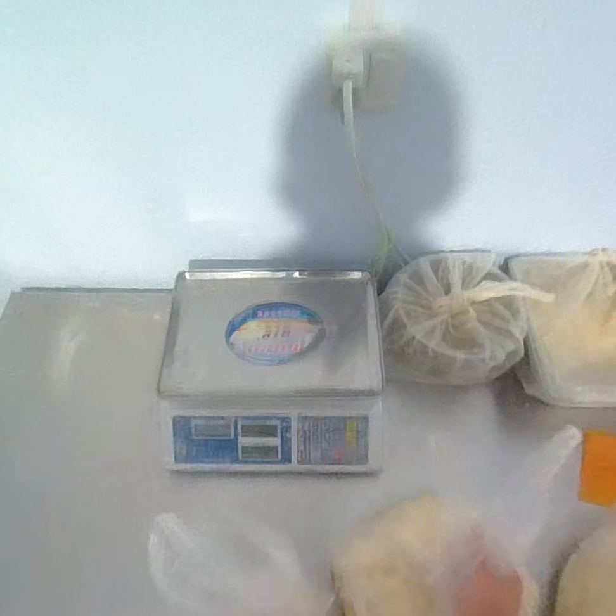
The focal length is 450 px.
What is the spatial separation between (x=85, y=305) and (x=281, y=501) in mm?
505

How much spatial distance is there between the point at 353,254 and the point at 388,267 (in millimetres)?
65

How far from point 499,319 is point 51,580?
2.576 ft

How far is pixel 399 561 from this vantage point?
1.672ft

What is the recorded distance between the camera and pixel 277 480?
2.215 ft

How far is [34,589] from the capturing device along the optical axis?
662mm

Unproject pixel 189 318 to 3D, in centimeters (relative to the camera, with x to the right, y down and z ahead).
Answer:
(-18.4, 1.6, 69.2)

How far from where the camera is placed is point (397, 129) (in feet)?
2.205

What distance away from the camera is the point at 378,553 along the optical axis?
1.730ft

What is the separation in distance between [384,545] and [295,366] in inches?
10.47

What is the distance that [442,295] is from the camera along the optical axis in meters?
0.706

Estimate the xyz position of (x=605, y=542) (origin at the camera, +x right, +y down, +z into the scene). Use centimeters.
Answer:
(37.3, 29.4, 55.9)

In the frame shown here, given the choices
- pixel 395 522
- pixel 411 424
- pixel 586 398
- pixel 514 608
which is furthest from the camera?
pixel 411 424

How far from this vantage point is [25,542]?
2.196ft

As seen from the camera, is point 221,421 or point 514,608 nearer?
point 514,608

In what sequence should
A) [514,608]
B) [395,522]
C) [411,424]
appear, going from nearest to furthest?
1. [514,608]
2. [395,522]
3. [411,424]

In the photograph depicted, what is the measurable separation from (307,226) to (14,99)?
1.574ft

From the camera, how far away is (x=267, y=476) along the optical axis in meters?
0.673

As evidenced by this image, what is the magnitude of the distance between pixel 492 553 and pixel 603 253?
55.3 centimetres

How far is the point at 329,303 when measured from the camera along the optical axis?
71.1 centimetres

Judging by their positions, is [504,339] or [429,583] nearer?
[429,583]

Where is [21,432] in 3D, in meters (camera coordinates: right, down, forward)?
(-0.459, 0.199, 0.713)
